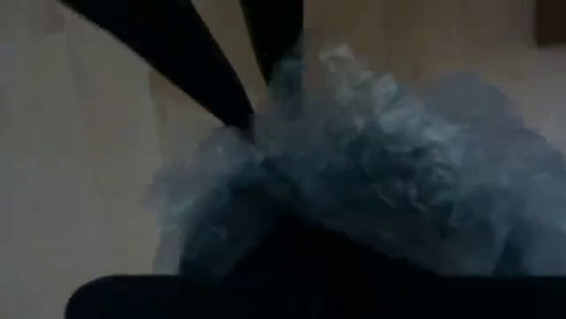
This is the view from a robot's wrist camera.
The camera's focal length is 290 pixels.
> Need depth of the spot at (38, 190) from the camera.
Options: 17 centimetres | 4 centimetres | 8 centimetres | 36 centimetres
17 centimetres
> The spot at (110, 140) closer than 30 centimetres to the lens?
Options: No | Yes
Yes
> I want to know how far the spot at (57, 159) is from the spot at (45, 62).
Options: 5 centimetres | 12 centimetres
5 centimetres
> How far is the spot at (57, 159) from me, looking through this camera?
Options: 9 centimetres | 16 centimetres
16 centimetres
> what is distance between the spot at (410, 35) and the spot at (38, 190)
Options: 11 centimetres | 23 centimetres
23 centimetres
